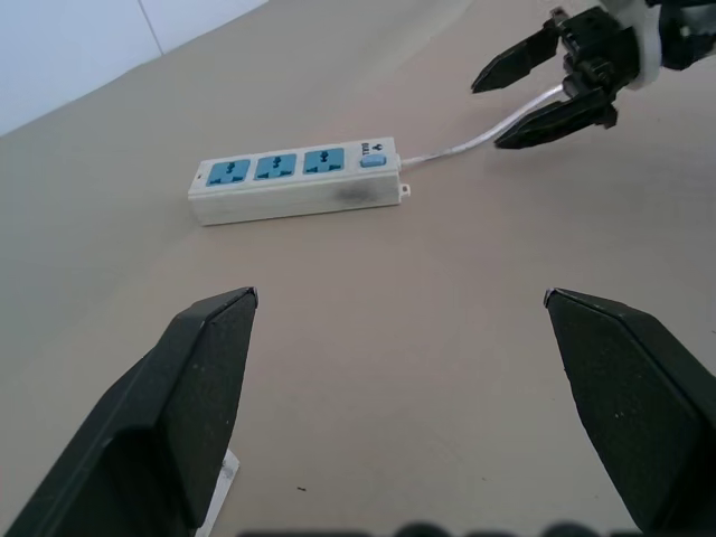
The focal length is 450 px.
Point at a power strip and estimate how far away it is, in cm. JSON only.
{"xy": [293, 180], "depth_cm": 35.3}
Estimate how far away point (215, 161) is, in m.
0.391
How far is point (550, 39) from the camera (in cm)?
36.9
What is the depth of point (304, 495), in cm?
21.5
